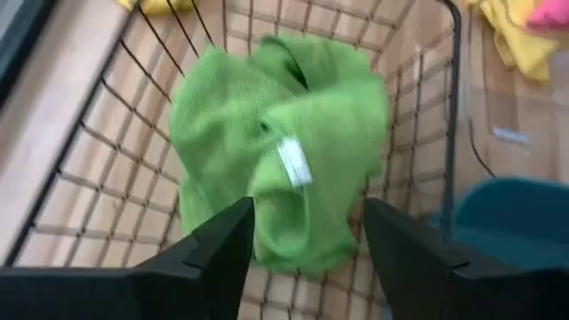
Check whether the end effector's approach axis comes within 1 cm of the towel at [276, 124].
no
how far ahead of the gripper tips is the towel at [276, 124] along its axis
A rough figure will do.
8 cm
